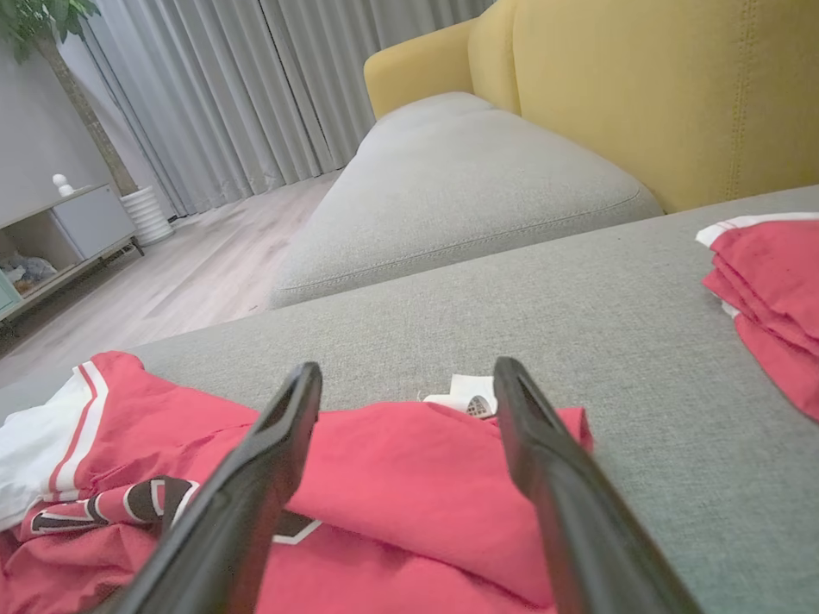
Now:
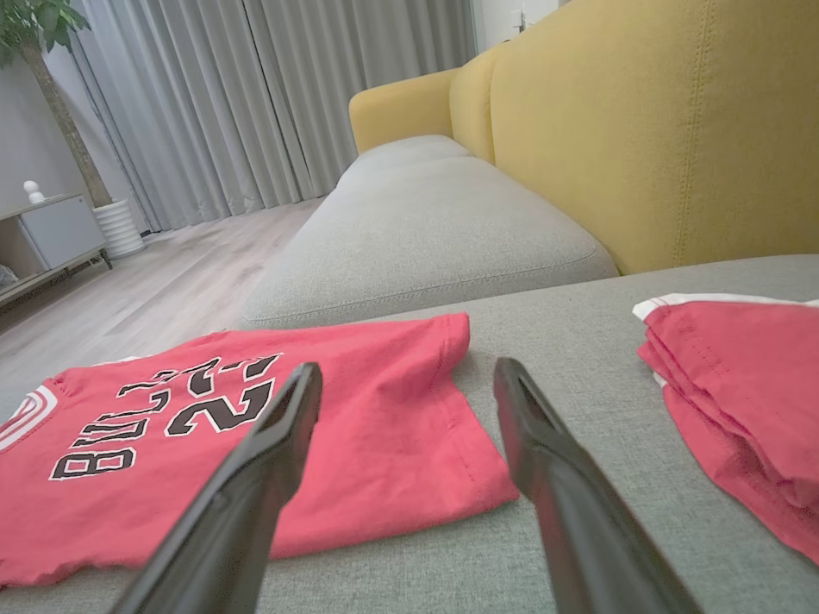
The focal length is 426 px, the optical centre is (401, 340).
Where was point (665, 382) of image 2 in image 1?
[737, 312]
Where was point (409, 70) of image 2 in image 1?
[423, 28]
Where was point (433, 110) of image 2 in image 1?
[451, 66]
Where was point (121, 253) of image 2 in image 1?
[151, 239]
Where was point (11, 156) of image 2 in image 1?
[38, 151]
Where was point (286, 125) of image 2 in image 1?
[301, 96]
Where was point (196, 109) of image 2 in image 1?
[211, 88]
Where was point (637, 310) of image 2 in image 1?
[702, 236]
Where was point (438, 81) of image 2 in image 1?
[455, 34]
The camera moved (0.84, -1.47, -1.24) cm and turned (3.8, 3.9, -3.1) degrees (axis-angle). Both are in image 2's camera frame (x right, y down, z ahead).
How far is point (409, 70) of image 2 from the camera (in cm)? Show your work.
In image 1: (423, 28)
Lens distortion: small
With the camera's turn undone = (423, 28) rotated by (-3.8, -3.9, 3.1) degrees = (409, 71)
Shift in y = 71 − 70 = 1 px, too small to triangulate
Depth ≈ 313.5 cm
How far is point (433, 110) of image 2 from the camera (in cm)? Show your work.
In image 1: (451, 66)
Lens distortion: small
With the camera's turn undone = (451, 66) rotated by (-3.8, -3.9, 3.1) degrees = (434, 108)
Shift in y = 108 − 110 = -2 px, too small to triangulate
Depth ≈ 246.1 cm
